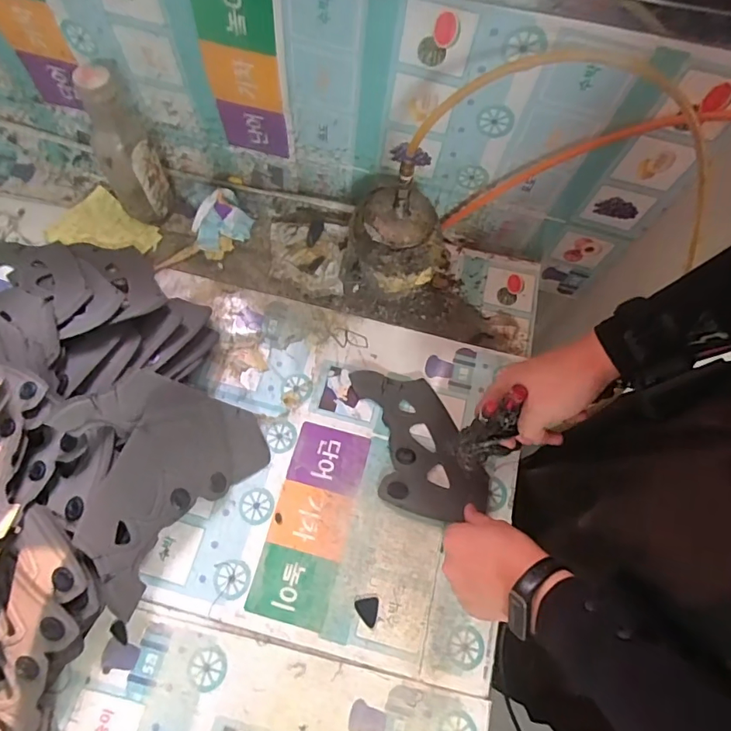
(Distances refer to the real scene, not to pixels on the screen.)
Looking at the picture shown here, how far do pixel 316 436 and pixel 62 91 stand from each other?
580 millimetres

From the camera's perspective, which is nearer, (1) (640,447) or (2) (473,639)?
(1) (640,447)

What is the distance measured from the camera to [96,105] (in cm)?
54.4

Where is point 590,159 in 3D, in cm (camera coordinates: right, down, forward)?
(25.3, -23.2, 54.0)

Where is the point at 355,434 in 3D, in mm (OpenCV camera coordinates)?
(-13, 85, 593)

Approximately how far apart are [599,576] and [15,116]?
0.936 meters

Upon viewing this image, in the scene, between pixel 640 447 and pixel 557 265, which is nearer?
pixel 640 447

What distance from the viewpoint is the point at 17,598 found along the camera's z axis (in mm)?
457

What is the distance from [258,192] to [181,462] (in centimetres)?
39.4

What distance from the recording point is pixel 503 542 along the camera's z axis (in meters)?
0.441

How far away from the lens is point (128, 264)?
0.663 metres

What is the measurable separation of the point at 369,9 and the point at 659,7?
0.820ft

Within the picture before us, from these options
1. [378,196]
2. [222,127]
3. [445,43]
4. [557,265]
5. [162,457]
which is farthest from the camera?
[557,265]

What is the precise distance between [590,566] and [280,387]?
389mm

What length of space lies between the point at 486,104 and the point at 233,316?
39.5 cm

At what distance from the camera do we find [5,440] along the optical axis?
500mm

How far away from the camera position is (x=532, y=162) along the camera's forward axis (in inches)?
21.93

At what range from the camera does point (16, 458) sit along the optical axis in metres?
0.491

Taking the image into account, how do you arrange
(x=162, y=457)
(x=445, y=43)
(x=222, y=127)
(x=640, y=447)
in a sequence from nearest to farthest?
1. (x=640, y=447)
2. (x=445, y=43)
3. (x=162, y=457)
4. (x=222, y=127)

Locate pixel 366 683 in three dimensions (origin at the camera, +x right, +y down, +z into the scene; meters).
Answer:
(0.001, 0.328, 0.495)

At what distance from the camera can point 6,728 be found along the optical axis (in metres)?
0.451

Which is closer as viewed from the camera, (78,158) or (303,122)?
(303,122)

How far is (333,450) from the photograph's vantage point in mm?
582
